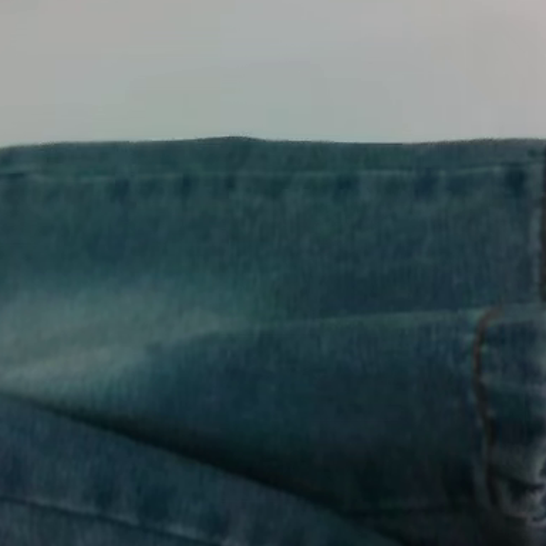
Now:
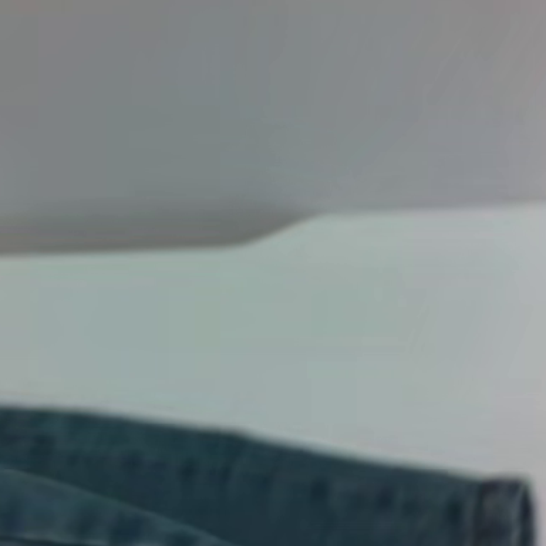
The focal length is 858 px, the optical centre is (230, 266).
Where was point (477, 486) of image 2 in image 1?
[543, 149]
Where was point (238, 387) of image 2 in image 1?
[237, 90]
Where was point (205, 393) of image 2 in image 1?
[198, 103]
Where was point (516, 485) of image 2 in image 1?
out of view
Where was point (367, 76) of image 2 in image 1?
out of view
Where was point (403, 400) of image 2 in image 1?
[441, 68]
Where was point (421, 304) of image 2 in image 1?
out of view
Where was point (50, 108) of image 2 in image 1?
out of view
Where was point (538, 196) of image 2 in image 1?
out of view
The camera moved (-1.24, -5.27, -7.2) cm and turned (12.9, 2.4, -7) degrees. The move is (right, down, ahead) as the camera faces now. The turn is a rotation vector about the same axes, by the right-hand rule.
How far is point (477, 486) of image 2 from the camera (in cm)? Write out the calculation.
Same point in image 1: (543, 149)
Lens distortion: small
Without the rotation = (543, 149) rotated by (-12.9, -2.4, 7) degrees = (503, 379)
Shift in y = 379 - 486 = -107 px
Pixels from centre = 379 - 266 = 113 px
Depth = (focal length · move down - pixels from centre · move ahead) / shift = (858 · (-5.27) - 113 · (-7.2)) / (-107) = (-4521.66 - (-813.6)) / (-107) = -3708.06 / (-107) = 34.7 cm
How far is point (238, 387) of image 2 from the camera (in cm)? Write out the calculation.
Same point in image 1: (237, 90)
Lens distortion: small
Without the rotation = (237, 90) rotated by (-12.9, -2.4, 7) degrees = (211, 285)
Shift in y = 285 - 387 = -102 px
Pixels from centre = 285 - 266 = 19 px
Depth = (focal length · move down - pixels from centre · move ahead) / shift = (858 · (-5.27) - 19 · (-7.2)) / (-102) = (-4521.66 - (-136.8)) / (-102) = -4384.86 / (-102) = 43.0 cm
